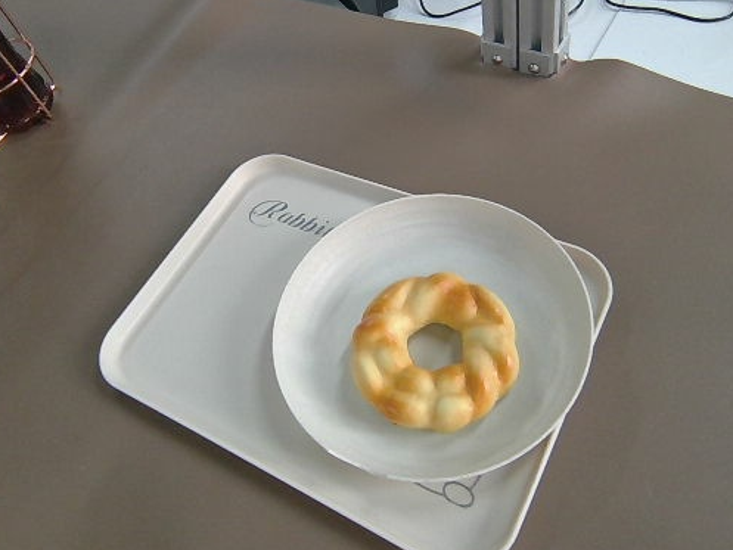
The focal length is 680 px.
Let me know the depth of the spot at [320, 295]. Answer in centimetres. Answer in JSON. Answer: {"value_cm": 47.5}
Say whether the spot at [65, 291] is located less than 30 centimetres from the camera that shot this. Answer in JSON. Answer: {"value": false}
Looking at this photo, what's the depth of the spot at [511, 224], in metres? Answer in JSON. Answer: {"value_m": 0.457}
